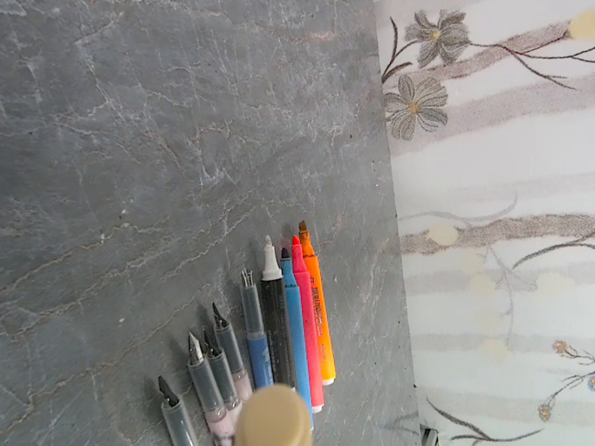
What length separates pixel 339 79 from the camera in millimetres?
464

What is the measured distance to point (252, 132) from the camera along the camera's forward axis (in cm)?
28.7

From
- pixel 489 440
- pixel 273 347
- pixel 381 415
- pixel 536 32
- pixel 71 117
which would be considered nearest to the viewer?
pixel 71 117

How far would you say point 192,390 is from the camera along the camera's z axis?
0.209 metres

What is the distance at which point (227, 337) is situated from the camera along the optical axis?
225mm

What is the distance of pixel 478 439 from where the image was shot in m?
0.718

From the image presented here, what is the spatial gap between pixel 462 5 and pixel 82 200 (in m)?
0.690

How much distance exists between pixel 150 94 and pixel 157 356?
11.6 cm

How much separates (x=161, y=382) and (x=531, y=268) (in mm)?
633

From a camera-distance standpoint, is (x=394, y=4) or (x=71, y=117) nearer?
(x=71, y=117)

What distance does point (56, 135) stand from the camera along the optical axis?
0.155 metres

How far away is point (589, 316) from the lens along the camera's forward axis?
64.2 cm

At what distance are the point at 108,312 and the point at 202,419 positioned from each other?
80 millimetres

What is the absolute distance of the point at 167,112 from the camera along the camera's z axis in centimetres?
21.2

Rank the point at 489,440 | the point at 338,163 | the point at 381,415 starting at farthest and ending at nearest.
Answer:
1. the point at 489,440
2. the point at 381,415
3. the point at 338,163

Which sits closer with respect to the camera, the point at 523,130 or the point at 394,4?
the point at 523,130

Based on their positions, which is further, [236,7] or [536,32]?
[536,32]

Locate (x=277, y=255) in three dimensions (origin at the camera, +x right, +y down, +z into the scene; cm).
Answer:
(-1.5, 2.2, 30.2)

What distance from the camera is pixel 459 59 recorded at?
689mm

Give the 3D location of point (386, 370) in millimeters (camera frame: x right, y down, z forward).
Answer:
(105, 165, 520)

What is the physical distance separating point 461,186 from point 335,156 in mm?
350

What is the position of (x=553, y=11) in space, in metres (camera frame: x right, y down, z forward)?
(0.360, -0.280, 0.634)

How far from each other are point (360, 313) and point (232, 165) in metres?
0.251
